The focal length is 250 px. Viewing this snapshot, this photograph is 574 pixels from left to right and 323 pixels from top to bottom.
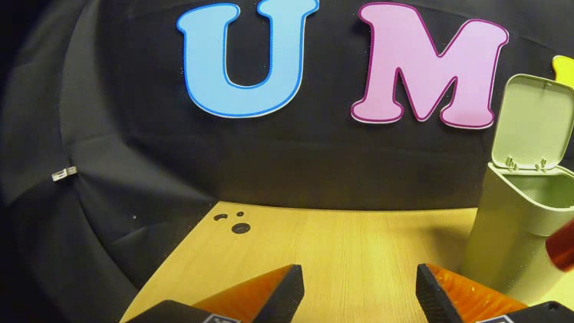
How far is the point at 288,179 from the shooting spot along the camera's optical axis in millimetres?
639

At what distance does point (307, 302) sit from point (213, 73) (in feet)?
1.894

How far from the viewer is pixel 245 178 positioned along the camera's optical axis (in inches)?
26.16

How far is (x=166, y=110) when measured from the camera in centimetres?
59.4

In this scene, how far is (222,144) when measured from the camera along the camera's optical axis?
61.5 centimetres

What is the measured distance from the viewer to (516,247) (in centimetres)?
20.4

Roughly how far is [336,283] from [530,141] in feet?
1.647

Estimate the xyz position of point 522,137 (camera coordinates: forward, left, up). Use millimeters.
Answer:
(283, -408, 50)

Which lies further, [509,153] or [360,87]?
[360,87]

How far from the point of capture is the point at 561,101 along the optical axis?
0.219 metres

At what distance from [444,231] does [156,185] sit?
871 mm

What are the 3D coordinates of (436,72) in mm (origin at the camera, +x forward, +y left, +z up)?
(425, -308, 225)

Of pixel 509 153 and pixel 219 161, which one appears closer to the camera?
pixel 509 153

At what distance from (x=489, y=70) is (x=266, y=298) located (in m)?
0.622

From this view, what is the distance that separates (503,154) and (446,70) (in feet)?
0.807

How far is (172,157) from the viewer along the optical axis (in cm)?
66.4

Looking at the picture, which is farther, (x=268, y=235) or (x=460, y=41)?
(x=268, y=235)

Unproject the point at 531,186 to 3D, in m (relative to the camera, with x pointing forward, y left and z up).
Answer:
(0.304, -0.473, -0.062)

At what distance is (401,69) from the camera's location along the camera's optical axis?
44.1 centimetres

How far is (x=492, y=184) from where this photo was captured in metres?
0.290

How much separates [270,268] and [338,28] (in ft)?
1.968
